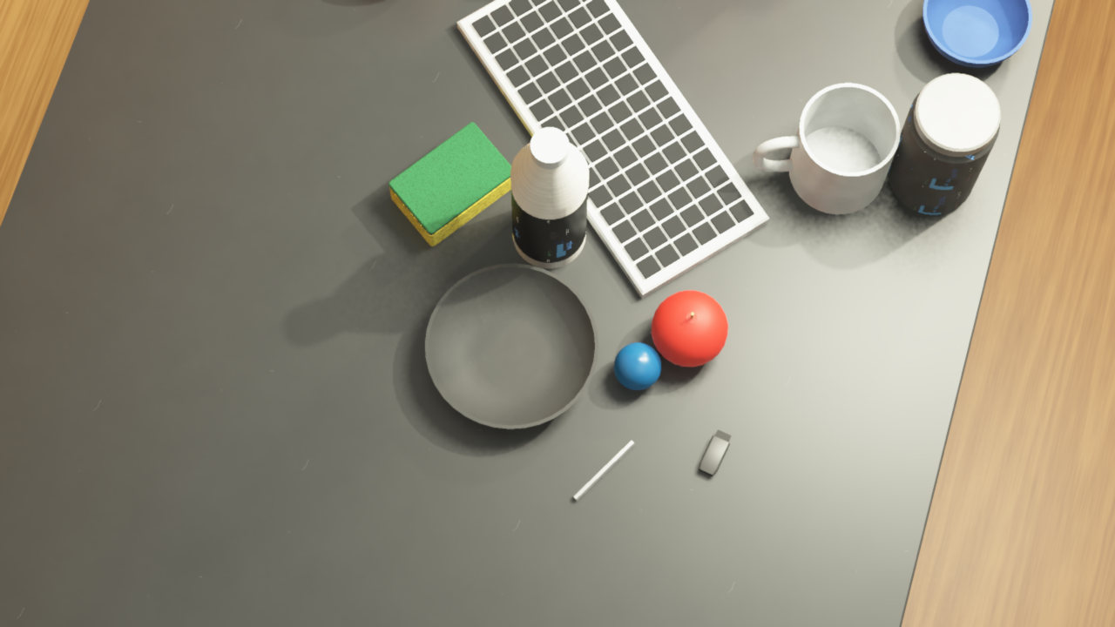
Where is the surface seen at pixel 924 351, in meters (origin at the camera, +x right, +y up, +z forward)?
(0.311, -0.032, 1.934)

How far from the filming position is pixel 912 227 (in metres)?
1.969

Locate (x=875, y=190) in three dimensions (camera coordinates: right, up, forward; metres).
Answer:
(0.272, 0.105, 1.949)

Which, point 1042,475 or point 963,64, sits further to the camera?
point 1042,475

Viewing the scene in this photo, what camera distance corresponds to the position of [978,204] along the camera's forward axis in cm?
197.6

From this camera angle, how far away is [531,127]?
1.982 metres

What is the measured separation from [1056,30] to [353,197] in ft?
4.236

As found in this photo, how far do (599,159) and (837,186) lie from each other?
209mm

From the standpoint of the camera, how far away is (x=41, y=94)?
6.482ft

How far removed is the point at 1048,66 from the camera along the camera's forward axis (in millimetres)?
2922

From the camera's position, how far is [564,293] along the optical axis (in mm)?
1924

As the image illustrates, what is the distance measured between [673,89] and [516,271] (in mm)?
221

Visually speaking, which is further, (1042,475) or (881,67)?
(1042,475)

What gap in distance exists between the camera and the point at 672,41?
2.023 m

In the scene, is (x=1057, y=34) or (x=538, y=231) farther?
(x=1057, y=34)

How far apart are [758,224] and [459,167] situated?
0.260 meters

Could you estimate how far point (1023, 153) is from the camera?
9.460 feet
